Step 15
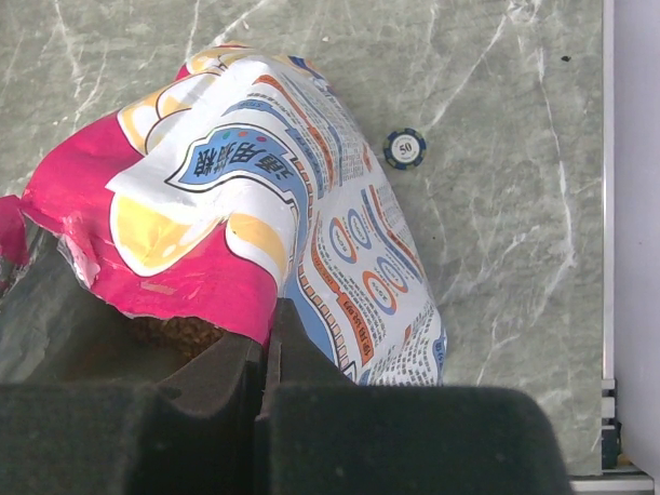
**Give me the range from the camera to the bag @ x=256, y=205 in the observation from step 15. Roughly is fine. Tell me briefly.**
Around 15 centimetres.

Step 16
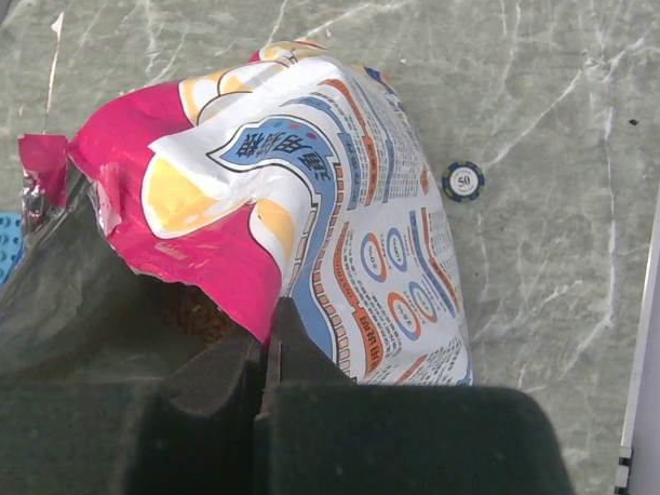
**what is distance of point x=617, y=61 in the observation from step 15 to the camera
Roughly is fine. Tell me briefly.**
About 47 centimetres from the camera.

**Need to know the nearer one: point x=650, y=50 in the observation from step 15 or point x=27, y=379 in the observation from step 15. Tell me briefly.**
Point x=27, y=379 in the observation from step 15 is closer.

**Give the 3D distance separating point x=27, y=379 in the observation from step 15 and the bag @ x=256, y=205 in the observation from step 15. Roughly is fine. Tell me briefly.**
My estimate is 9 centimetres.

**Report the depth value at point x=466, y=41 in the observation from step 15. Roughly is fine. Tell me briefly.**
Roughly 46 centimetres from the viewpoint.

